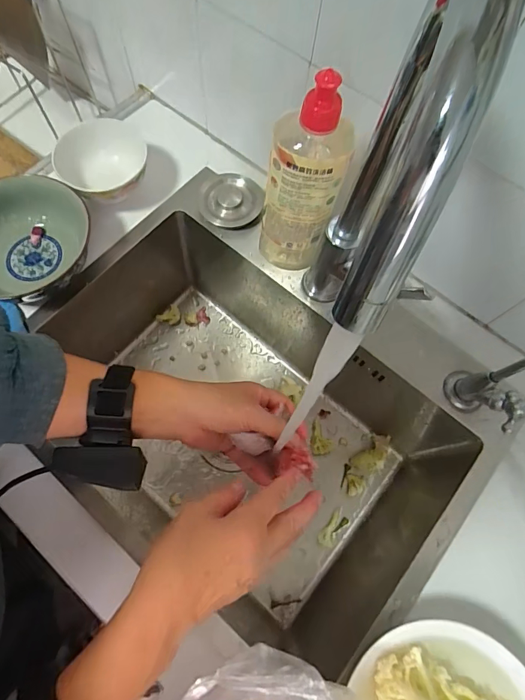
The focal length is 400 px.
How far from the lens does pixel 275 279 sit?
0.496m

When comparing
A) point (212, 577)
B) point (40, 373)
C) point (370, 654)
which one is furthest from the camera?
point (370, 654)

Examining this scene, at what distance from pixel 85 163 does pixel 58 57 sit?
0.756ft

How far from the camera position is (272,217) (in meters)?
0.420

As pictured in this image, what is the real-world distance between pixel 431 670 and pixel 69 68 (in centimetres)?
86.4

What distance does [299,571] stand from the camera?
576 mm

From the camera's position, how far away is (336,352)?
0.214m

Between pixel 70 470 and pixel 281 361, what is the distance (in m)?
0.389

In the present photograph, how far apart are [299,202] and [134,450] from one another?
27.0cm

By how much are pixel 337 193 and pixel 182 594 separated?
35.2 centimetres

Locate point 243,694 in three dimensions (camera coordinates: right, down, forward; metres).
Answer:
(-0.013, 0.227, 0.271)

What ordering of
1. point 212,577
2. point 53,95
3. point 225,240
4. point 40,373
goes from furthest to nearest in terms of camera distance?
point 53,95
point 225,240
point 40,373
point 212,577

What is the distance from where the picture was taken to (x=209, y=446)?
1.244 feet

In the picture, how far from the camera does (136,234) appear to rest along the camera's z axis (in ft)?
1.632

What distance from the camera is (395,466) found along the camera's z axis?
2.039 ft

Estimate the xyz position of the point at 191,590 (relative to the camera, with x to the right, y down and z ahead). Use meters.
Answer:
(-0.044, 0.148, 0.251)

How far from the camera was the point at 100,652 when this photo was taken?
22.9 centimetres

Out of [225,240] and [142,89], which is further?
[142,89]

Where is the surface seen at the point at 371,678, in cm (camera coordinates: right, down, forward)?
(8.6, 26.1, 33.1)

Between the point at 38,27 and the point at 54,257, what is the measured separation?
1.121 ft

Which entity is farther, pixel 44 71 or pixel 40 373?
pixel 44 71

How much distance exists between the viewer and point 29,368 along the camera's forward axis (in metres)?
0.299

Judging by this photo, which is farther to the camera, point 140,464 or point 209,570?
point 140,464
